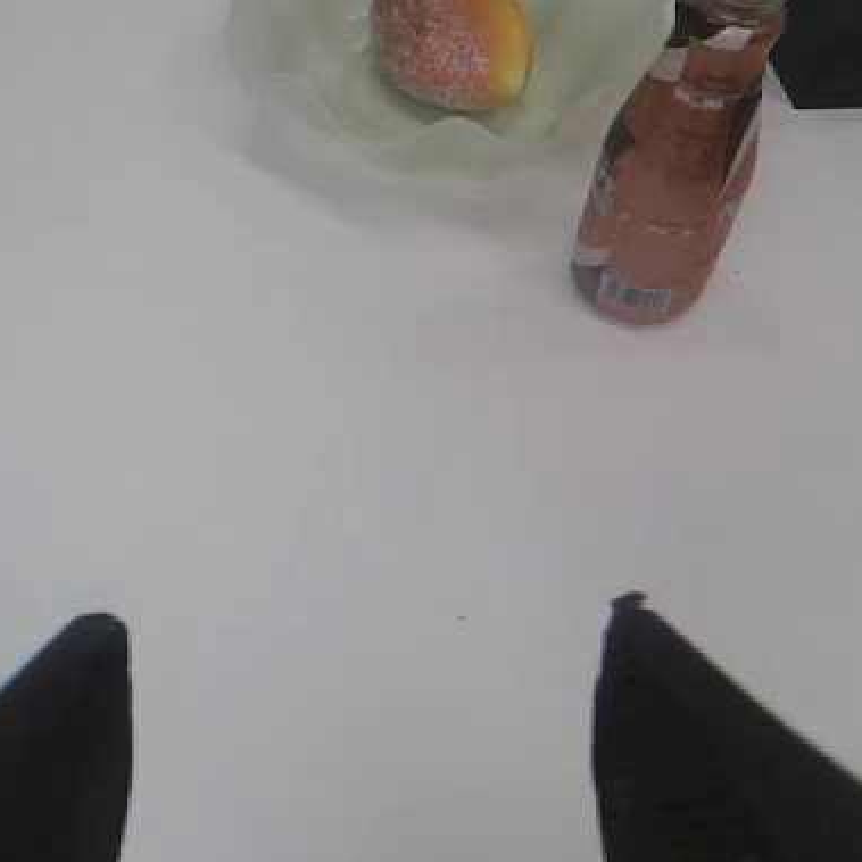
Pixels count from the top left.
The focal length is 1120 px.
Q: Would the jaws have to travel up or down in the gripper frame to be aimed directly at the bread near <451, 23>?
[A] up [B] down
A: A
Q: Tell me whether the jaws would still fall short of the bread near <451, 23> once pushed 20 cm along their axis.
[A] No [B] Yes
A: B
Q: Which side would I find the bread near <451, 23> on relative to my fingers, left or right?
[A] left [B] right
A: B
